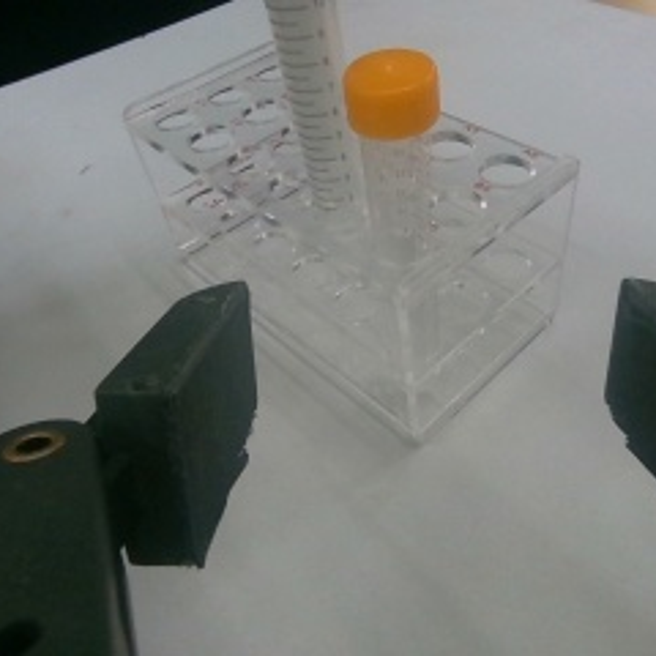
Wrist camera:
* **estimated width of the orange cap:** 2 cm.
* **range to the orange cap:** 13 cm.
